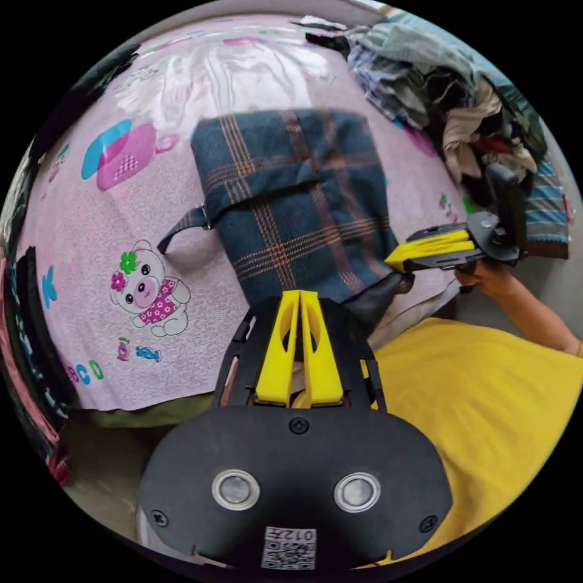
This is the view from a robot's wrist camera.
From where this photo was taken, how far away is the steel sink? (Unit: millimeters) I can't tell, because I don't see any steel sink.
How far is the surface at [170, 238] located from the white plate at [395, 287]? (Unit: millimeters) I can't tell, because I don't see any white plate.
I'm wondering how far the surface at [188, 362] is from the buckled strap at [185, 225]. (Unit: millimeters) about 245 millimetres
